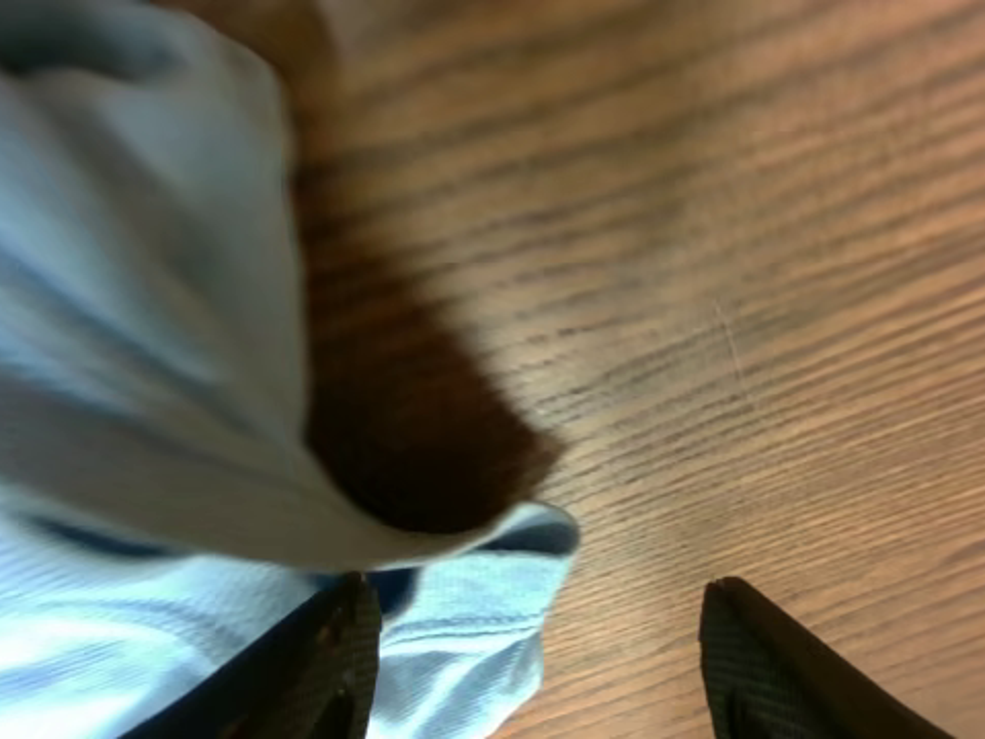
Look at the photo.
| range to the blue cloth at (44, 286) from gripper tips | 84mm. |
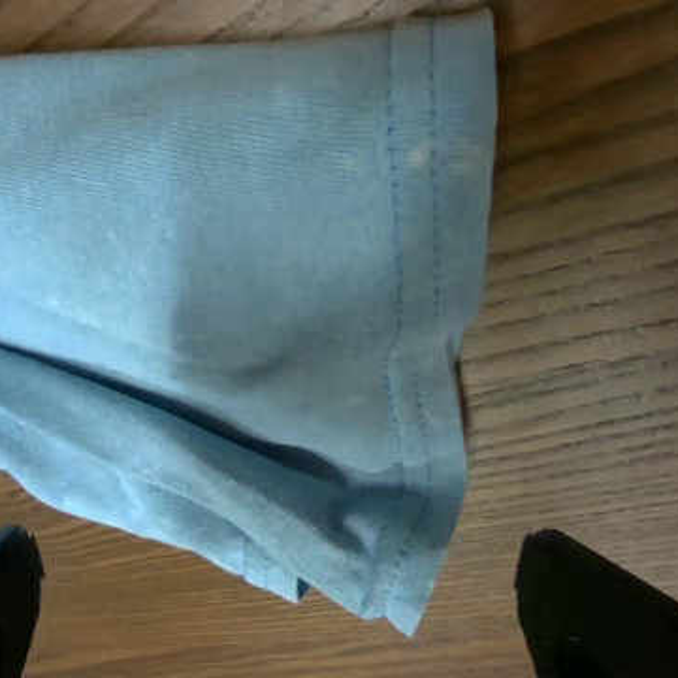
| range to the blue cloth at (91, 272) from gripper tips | 77mm. |
